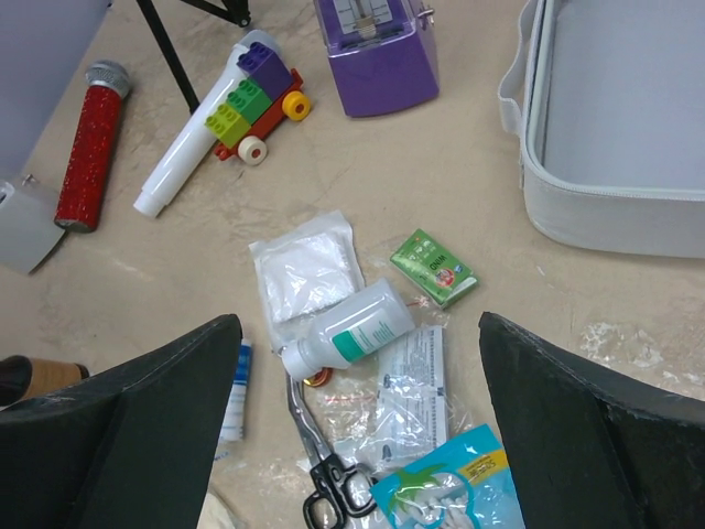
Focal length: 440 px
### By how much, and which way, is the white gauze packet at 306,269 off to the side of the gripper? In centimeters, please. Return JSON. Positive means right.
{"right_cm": -4.5}

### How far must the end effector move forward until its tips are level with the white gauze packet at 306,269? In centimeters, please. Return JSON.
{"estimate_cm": 15.3}

